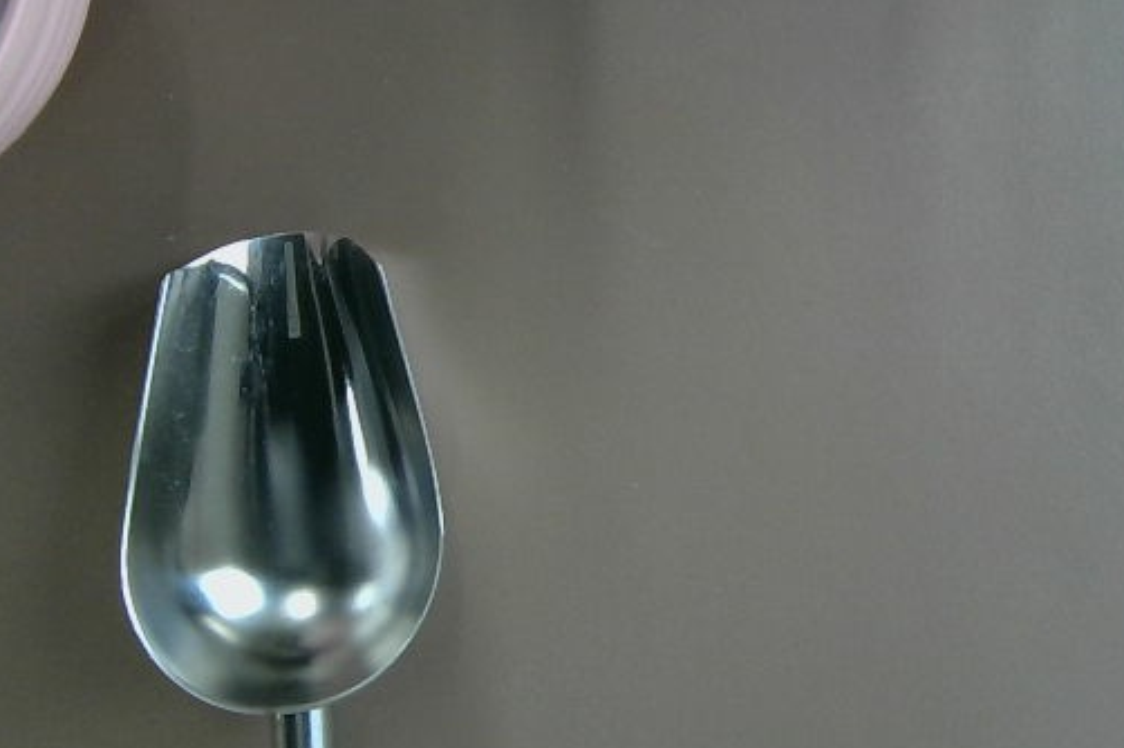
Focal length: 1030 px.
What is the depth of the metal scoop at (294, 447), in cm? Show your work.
Real span ≈ 15.2 cm
Edge pixels: (257, 711), (324, 239)
Span in the image = √((324 − 257)² + (711 − 239)²) = 477 px
Distance = focal length × real span / span in the image = 1030 × 15.2 / 477 = 32.8 cm
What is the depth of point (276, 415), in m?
0.341
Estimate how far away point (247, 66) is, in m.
0.356
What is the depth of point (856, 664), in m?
0.377
